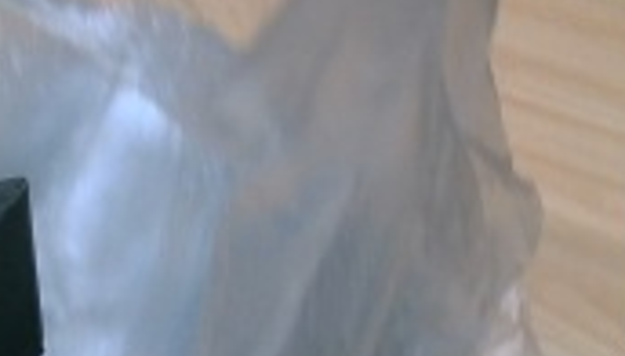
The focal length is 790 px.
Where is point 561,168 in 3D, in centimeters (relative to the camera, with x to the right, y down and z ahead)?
(11.0, -0.4, 35.6)

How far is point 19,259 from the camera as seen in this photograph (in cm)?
9.1

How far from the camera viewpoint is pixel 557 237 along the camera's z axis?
1.076 feet

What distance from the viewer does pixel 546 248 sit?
0.324 m

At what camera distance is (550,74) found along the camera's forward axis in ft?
1.320

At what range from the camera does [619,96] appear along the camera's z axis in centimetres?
39.3

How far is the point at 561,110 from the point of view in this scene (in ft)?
1.258

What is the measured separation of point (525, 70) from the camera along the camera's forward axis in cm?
40.3

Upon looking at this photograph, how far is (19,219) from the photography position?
91 millimetres

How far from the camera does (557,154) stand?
1.188 ft
